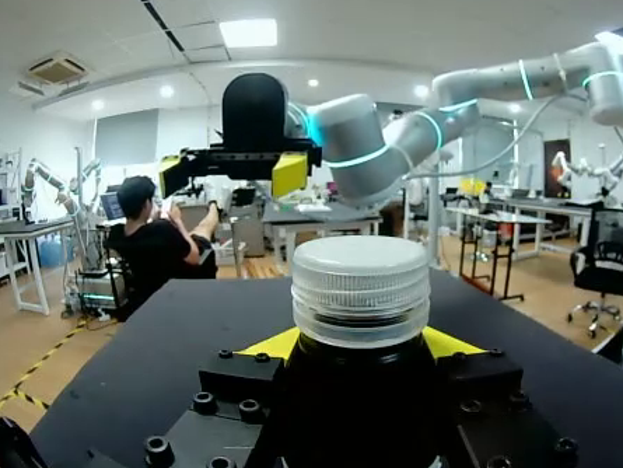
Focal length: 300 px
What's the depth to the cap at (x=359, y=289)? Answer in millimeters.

80 millimeters

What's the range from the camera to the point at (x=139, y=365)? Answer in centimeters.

33.6 centimeters

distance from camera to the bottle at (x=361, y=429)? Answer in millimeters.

77 millimeters

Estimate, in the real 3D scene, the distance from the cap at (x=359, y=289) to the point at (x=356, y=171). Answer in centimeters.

40.2 centimeters

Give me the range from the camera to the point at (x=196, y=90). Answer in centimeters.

336.1 centimeters

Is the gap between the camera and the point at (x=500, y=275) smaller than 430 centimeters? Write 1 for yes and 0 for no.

1

